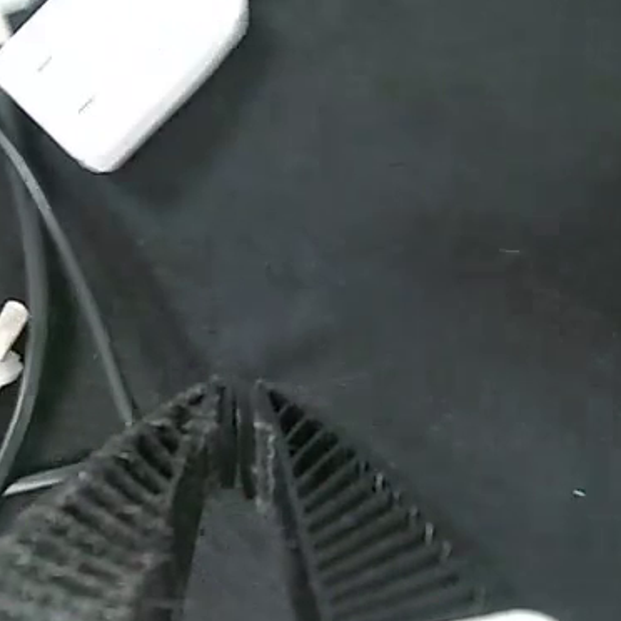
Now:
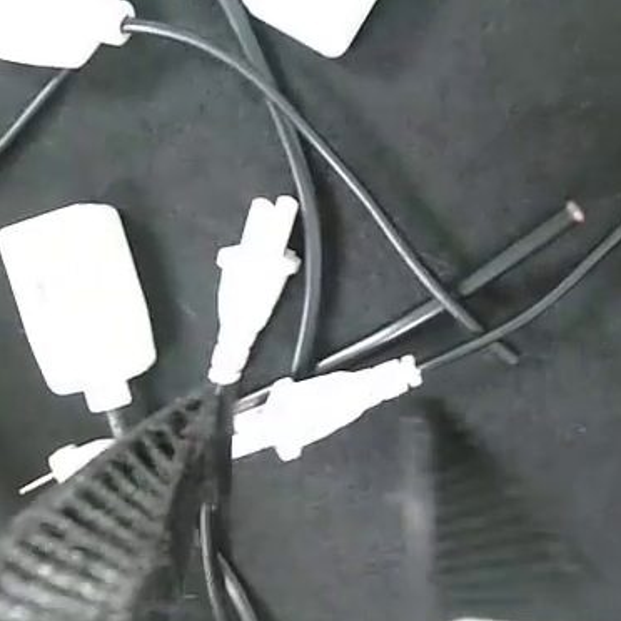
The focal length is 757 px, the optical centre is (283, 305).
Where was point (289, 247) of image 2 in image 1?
[13, 351]
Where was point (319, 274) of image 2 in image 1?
[37, 384]
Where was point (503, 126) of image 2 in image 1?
[260, 287]
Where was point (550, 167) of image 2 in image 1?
[295, 339]
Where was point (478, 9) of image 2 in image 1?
[261, 166]
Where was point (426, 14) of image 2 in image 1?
[209, 153]
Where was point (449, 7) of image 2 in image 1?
[234, 154]
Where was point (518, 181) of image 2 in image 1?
[263, 344]
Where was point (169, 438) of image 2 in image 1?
on the gripper
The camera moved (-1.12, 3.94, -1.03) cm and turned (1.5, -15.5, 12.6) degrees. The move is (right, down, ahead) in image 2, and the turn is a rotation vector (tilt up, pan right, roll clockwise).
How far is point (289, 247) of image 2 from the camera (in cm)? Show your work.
Match in image 1: (13, 351)
Lens distortion: small
Corrected for the turn = (13, 351) rotated by (-1.5, 15.5, -12.6) degrees = (244, 401)
Parallax in y = 401 - 247 = 154 px
Pixels from centre = 401 - 305 = 96 px
Depth = (focal length * move down - pixels from centre * move ahead) / parallax = (757 * 3.94 - 96 * (-1.03)) / 154 = (2982.58 - (-98.88)) / 154 = 3081.46 / 154 = 20.0 cm
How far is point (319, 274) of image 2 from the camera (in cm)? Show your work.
Match in image 1: (37, 384)
Lens distortion: small
Corrected for the turn = (37, 384) rotated by (-1.5, 15.5, -12.6) degrees = (272, 428)
Parallax in y = 428 - 274 = 154 px
Pixels from centre = 428 - 305 = 123 px
Depth = (focal length * move down - pixels from centre * move ahead) / parallax = (757 * 3.94 - 123 * (-1.03)) / 154 = (2982.58 - (-126.69)) / 154 = 3109.27 / 154 = 20.2 cm
